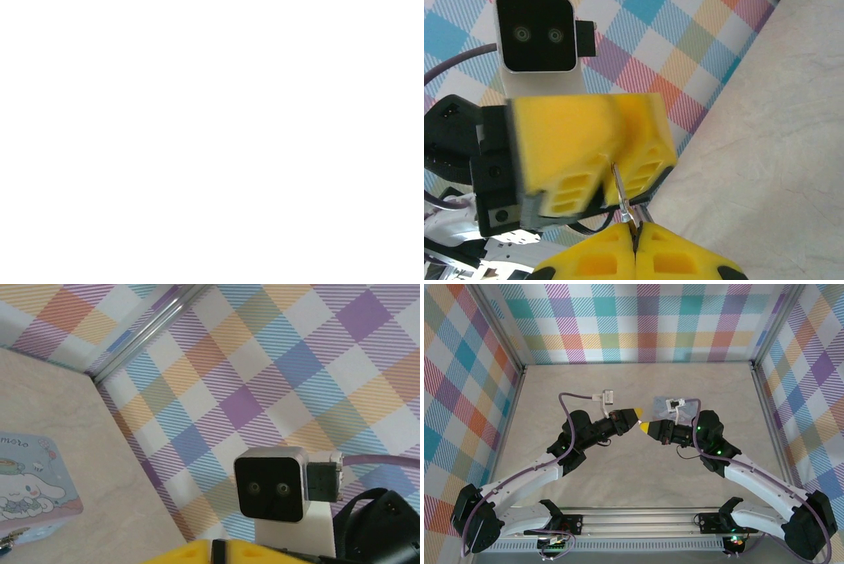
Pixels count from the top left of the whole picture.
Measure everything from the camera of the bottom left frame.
Input: How far does the light-blue tin at (x=34, y=485) sit from the gripper fingertips?
Output: 33.1 cm
